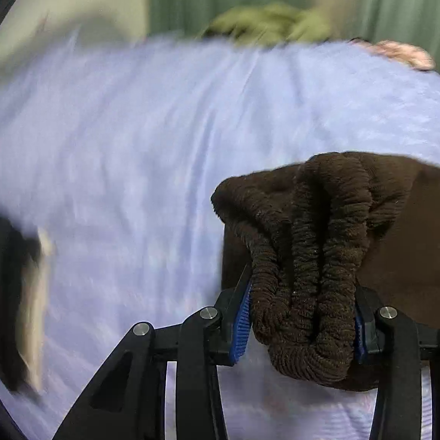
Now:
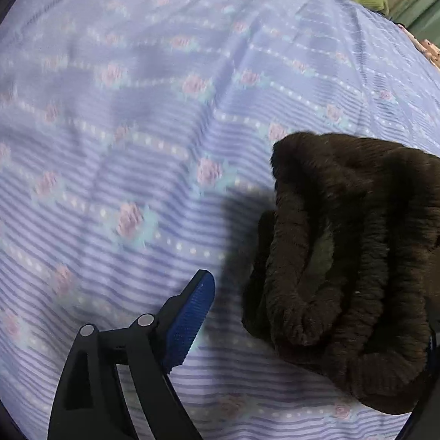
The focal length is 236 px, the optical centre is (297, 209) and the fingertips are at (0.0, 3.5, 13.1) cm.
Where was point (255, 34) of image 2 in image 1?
[213, 122]
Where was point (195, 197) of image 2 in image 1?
[196, 249]
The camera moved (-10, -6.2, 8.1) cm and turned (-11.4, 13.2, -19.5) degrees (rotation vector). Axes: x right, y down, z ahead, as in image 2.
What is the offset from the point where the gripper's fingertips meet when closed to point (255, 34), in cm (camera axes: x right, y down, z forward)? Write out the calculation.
Match in image 1: (213, 122)
Lens distortion: large, but it has little effect on this depth
Without the rotation = (213, 122) rotated by (11.4, -13.2, 19.5) degrees = (184, 10)
Parallax in x = 184 - 255 = -71 px
Pixels from centre = 184 - 297 = -113 px
Depth = (focal length × move right - pixels from centre × move ahead) / parallax = (236 × (-10) - (-113) × 8.1) / (-71) = (-2360 - (-915.3)) / (-71) = -1444.7 / (-71) = 20.3 cm
Right of the camera ≈ -4.6 cm
Down from the camera ≈ -19.3 cm
From the fingertips = (right, down, depth) - fingertips = (-4.6, -19.3, 20.3) - (0.0, 3.5, 13.1) = (-4.6, -22.8, 7.2) cm
Between the fingers? no
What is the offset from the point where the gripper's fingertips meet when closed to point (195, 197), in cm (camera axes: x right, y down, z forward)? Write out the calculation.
Match in image 1: (196, 249)
Lens distortion: too large to triangulate
Estimated depth ≈ 12.8 cm
Right of the camera ≈ -5.9 cm
Down from the camera ≈ -0.7 cm
From the fingertips = (right, down, depth) - fingertips = (-5.9, -0.7, 12.8) - (0.0, 3.5, 13.1) = (-5.9, -4.2, -0.3) cm
Between the fingers? no
